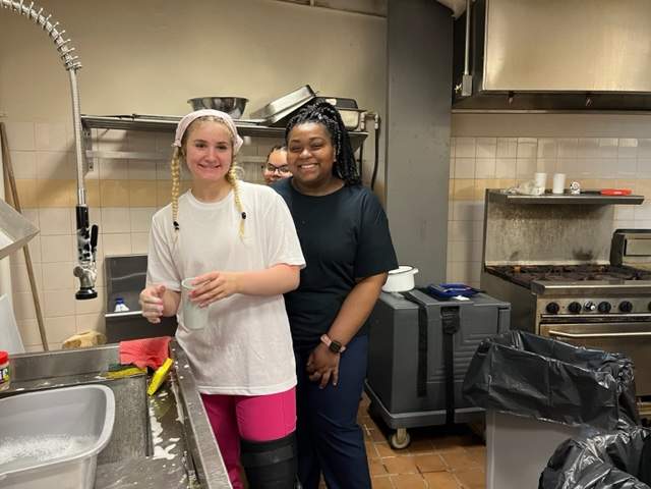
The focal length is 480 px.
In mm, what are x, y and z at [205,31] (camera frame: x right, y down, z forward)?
(-688, -1227, 2775)

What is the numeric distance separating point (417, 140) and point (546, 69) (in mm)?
725

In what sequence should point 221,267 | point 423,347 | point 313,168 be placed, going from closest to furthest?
point 221,267 → point 313,168 → point 423,347

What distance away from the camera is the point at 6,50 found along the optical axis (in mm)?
2504

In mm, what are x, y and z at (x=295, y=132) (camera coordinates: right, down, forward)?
(-95, -354, 1533)

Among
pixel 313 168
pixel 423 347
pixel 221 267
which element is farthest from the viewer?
pixel 423 347

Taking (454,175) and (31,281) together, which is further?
(454,175)

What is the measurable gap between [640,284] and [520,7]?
1.48 metres

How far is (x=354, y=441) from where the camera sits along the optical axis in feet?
5.32

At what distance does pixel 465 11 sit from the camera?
2.58m

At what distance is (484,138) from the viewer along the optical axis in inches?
122

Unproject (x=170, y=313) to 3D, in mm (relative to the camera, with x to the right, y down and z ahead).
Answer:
(-410, 181, 1273)

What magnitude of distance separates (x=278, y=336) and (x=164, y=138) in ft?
6.23

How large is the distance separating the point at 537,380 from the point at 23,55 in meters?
2.87

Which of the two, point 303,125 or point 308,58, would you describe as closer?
point 303,125

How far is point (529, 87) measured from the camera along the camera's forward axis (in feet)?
7.94

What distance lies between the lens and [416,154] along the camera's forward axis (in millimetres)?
2734

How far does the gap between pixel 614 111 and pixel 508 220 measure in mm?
1013

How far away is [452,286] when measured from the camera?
2480mm

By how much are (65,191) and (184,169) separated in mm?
650

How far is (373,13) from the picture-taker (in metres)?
2.99

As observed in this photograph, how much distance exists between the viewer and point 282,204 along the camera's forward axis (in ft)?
4.26

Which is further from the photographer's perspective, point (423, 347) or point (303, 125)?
point (423, 347)
